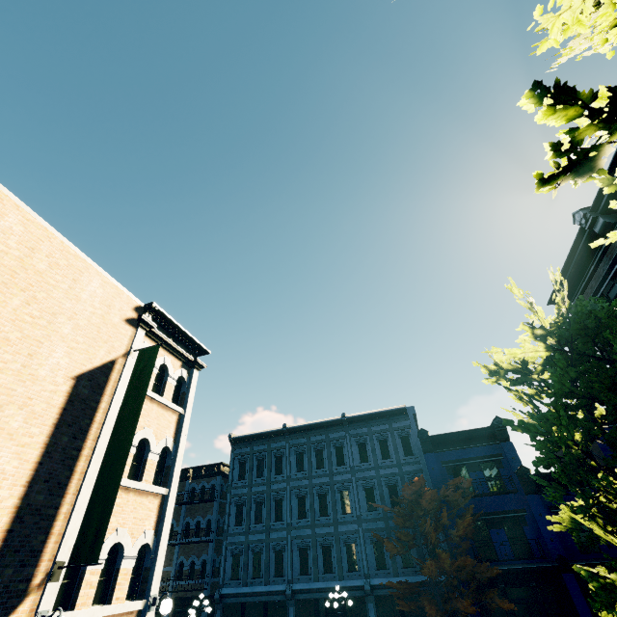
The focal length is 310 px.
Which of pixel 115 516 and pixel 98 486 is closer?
pixel 98 486

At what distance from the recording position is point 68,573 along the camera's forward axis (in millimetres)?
6680

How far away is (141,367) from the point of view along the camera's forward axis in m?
8.91

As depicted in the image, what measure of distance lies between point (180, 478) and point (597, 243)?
32009 millimetres

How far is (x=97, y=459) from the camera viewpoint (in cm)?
757

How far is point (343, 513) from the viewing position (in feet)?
69.5

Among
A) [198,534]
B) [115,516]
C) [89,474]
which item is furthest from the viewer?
[198,534]

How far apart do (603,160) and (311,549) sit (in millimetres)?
25173

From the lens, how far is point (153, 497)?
29.6 ft

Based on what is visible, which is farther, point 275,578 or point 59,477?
point 275,578

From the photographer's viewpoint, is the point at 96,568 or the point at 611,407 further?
the point at 611,407

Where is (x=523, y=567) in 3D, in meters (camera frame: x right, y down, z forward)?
(11.39, 13.74, 16.38)

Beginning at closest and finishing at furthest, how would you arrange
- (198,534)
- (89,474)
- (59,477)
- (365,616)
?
(59,477), (89,474), (365,616), (198,534)

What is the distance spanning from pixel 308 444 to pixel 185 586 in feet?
42.9

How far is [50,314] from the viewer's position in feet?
24.3

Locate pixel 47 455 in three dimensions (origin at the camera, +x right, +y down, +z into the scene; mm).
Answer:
(-5594, 3154, 6617)

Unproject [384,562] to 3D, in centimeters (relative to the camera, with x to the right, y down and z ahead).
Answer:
(466, 1565, 1900)

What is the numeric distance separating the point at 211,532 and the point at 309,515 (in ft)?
26.7

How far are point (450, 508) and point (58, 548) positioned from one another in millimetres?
18854

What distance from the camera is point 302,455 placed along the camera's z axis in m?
24.4

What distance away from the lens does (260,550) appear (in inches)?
843

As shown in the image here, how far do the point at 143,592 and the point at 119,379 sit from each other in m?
5.51

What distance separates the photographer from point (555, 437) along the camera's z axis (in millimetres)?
7414
